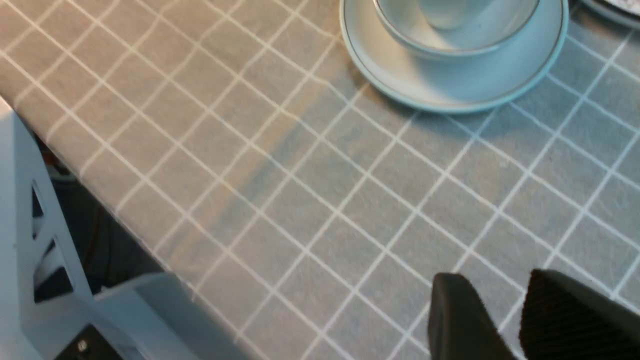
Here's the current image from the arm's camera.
Q1. Need depth of pixel (222, 309) from the camera. In centimeters, please. Round it.
A1. 35 centimeters or so.

Q2. depth from camera for the desk at (300, 200)
In centimeters, please. Round it.
A2. Roughly 36 centimeters from the viewpoint.

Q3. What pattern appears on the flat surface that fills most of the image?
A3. The surface bears a grid of pale lines forming squares.

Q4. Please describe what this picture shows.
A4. The picture shows a grey surface with white grid lines, on which a bowl rests on a plate near the top, with black gripper fingers at the lower right and a pale structural frame at the left.

Q5. What is the depth value of pixel (582, 273) (centimeters)? Round it.
A5. I'd estimate 33 centimeters.

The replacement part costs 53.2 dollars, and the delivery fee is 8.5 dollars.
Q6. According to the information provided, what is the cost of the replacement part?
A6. The replacement part costs 53.2 dollars.

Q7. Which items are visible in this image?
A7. A plate, a bowl, part of another dish, black gripper fingers and a pale frame are visible on or around a flat surface.

Q8. What's the distance from my viewpoint to pixel (65, 120) (centimeters)? Round it.
A8. Close to 40 centimeters.

